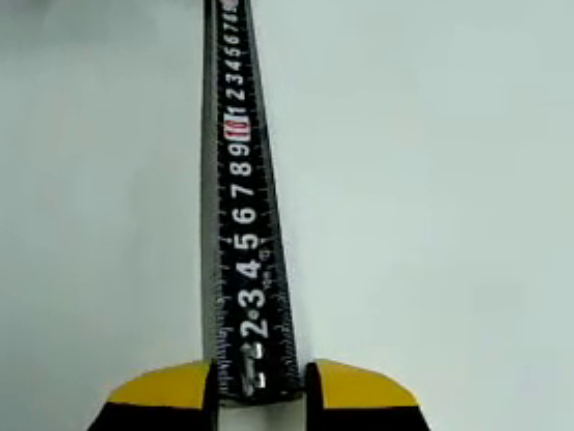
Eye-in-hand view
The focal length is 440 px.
Taking depth into account, what's the distance between pixel (148, 307) and the blade near (235, 158)? Measure in meters. Tell me briefly. ~0.063 m
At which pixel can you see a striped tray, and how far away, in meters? I don't see the striped tray anywhere in the frame.
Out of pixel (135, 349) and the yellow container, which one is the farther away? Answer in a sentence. I can't spot any yellow container.
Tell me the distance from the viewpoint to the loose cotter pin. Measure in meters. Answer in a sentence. There isn't a loose cotter pin in this view.
